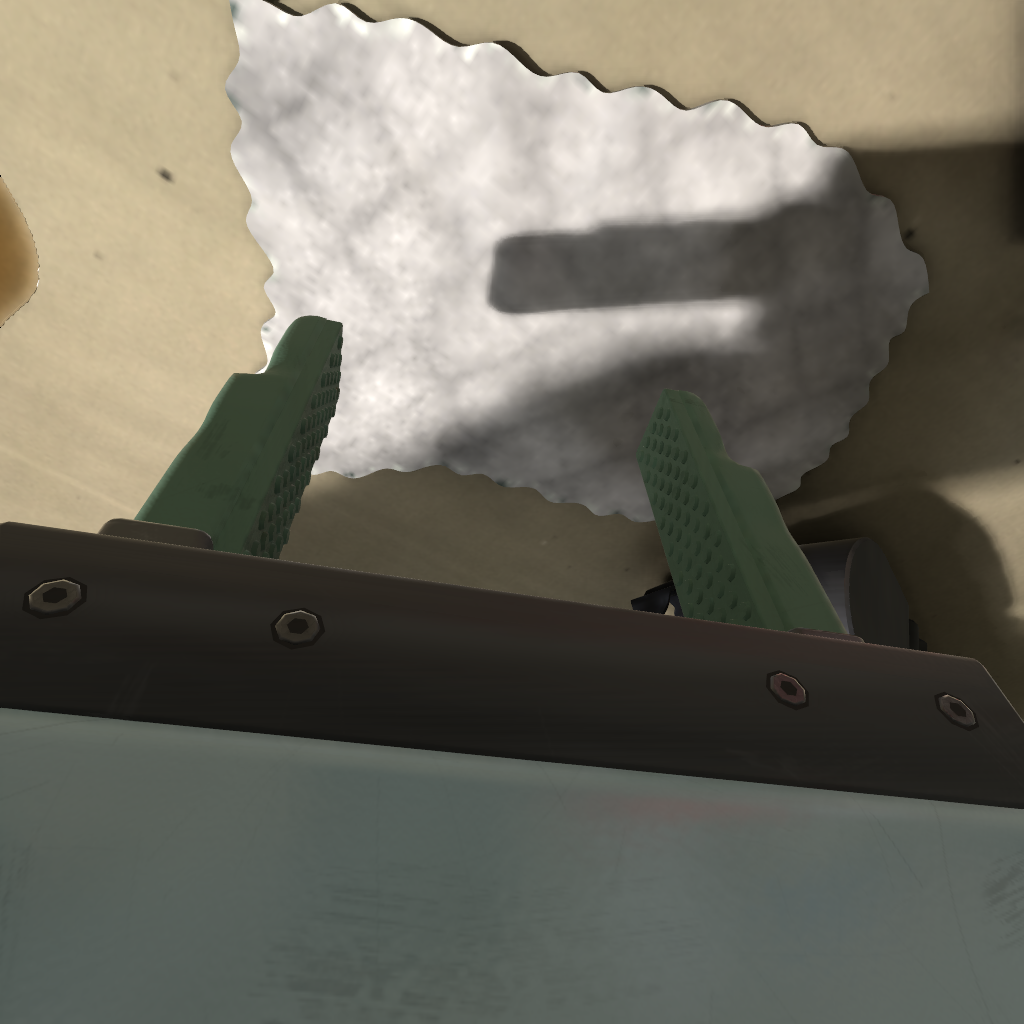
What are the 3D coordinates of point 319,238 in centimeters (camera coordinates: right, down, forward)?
(-5.2, -7.4, 17.1)

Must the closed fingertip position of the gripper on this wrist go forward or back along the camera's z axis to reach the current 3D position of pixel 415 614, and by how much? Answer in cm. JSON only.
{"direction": "back", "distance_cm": 8.7}

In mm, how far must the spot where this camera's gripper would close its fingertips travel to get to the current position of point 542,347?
48

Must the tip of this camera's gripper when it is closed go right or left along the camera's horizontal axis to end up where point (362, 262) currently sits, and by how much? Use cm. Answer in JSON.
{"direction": "left", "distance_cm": 3.9}

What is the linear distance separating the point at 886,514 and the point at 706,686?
0.710 feet

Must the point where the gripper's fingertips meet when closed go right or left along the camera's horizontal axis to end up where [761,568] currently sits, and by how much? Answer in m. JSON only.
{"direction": "right", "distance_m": 0.043}

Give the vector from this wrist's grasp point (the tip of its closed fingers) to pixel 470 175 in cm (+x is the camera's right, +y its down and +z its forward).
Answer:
(-0.8, -5.7, 1.1)

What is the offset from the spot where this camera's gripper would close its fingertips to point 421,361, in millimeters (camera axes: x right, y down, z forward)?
(-25, -18, 44)

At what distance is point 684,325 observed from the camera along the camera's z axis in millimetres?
189

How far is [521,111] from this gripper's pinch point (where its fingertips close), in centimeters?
6.8

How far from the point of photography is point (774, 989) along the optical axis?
0.145 feet

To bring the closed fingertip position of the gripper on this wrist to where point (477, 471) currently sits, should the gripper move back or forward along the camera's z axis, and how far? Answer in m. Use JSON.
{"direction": "forward", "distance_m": 0.070}

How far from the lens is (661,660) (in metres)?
0.066

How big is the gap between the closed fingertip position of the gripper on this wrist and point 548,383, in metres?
0.053

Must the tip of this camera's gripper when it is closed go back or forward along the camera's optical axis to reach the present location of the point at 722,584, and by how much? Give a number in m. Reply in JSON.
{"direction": "back", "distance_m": 0.043}

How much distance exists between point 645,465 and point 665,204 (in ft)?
0.235

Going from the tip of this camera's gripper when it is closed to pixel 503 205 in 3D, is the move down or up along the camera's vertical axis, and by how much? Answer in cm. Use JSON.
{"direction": "up", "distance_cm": 5.2}

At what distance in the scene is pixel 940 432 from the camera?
0.717 feet

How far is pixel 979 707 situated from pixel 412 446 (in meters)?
0.172

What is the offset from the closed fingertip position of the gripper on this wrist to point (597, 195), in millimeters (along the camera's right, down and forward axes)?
(25, -54, 15)
